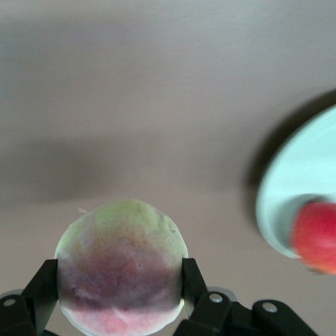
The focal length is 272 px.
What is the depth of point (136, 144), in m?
0.289
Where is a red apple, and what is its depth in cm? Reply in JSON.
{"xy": [329, 237], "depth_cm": 27.7}
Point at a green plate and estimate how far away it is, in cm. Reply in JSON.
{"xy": [311, 181], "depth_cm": 30.6}
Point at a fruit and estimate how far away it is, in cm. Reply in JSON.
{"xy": [119, 266], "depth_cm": 14.1}
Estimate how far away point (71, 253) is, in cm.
15.0
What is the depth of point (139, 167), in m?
0.303
